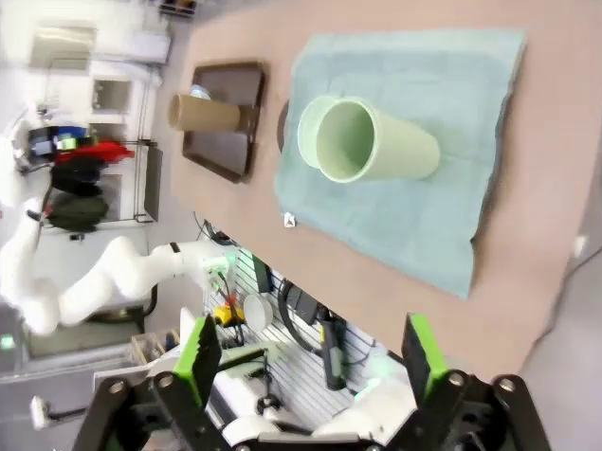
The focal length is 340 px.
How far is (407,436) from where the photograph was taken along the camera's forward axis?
0.07 meters

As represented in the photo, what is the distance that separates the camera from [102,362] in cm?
314.2

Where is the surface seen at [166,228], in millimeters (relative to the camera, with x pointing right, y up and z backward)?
(-1563, -33, -3791)

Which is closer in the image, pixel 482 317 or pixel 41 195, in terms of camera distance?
pixel 482 317

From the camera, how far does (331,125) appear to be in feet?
1.23

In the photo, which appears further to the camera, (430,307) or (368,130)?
(430,307)

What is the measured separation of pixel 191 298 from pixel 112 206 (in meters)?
1.74

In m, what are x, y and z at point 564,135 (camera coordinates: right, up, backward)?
(0.299, 0.104, -0.300)

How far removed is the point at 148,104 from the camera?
3.88 meters

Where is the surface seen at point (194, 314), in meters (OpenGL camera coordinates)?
(-1.093, -0.906, -3.343)

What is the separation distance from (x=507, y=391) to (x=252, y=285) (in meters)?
1.02

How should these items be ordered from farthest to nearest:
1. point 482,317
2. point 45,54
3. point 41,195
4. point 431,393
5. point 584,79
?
point 45,54
point 41,195
point 482,317
point 584,79
point 431,393

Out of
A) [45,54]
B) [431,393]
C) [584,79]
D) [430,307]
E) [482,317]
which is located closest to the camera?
[431,393]

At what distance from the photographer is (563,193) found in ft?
1.01

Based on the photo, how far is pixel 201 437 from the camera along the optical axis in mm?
74

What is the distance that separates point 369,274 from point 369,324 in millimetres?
85

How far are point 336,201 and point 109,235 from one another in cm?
425.7

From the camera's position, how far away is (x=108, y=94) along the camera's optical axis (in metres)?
3.50

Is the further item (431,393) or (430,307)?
(430,307)

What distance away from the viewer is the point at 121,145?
3.68 metres

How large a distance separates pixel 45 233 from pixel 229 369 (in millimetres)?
3909

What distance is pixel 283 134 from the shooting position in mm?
634

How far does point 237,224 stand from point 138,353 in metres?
3.08
